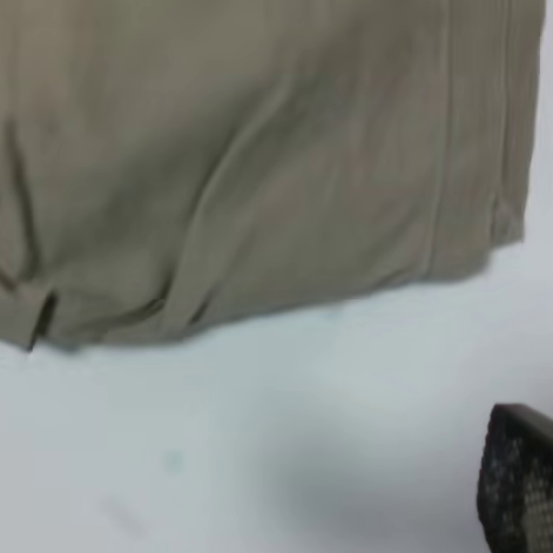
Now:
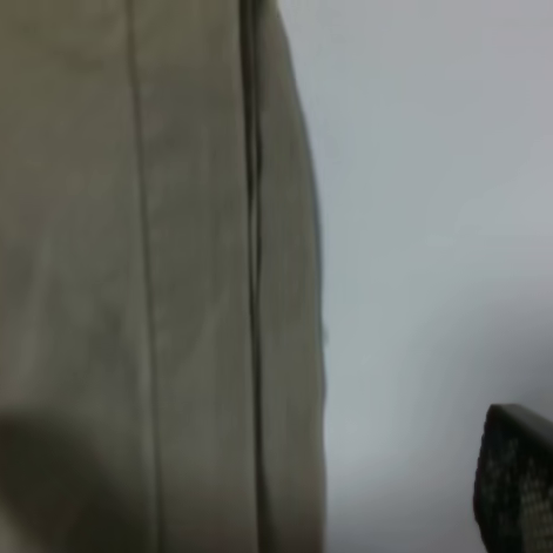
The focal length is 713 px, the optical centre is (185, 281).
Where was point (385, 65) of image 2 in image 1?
out of view
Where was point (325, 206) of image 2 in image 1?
out of view
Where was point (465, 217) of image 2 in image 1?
out of view
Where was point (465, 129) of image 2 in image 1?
out of view
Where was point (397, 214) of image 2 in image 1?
out of view
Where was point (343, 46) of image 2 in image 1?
out of view
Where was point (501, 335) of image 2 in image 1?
out of view
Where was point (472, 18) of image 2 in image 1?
out of view
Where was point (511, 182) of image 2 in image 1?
out of view
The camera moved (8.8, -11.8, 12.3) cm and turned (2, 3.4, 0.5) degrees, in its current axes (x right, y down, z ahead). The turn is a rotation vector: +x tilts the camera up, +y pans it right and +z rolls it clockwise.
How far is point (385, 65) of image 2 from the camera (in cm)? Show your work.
In image 1: out of view, so can't triangulate
Depth ≈ 15.3 cm
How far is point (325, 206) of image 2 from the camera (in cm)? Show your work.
In image 1: out of view, so can't triangulate
Depth ≈ 15.7 cm
